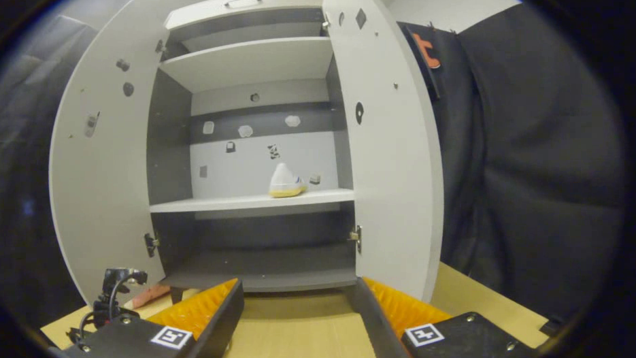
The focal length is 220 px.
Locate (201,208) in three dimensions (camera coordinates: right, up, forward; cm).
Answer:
(-24.2, -6.8, 40.4)

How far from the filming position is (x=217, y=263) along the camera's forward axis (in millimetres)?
510

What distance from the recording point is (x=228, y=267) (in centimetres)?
48.5

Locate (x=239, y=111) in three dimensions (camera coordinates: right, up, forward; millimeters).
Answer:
(-266, 269, 683)

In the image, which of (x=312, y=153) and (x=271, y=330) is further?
(x=312, y=153)

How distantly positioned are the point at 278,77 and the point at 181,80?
1.099ft

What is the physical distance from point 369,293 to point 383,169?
0.669 ft

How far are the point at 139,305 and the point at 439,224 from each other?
0.768 m

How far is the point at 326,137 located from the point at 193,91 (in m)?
0.534

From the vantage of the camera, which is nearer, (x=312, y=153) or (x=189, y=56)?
(x=189, y=56)

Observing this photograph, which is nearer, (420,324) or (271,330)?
(420,324)

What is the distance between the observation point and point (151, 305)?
39.7cm

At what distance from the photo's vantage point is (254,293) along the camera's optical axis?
1.771ft

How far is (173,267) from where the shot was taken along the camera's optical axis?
0.448 metres

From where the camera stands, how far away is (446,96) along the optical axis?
815 mm

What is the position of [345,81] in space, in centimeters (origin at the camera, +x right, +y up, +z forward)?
(6.0, 23.0, 40.9)

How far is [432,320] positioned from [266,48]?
66.6 centimetres

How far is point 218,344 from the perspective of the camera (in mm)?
69

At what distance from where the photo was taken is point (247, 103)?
687 mm

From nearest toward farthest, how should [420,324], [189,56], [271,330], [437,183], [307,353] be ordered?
[420,324]
[437,183]
[307,353]
[271,330]
[189,56]

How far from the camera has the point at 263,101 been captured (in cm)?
69.4

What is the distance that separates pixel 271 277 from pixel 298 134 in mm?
504

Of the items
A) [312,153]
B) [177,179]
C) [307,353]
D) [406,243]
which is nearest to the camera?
[406,243]
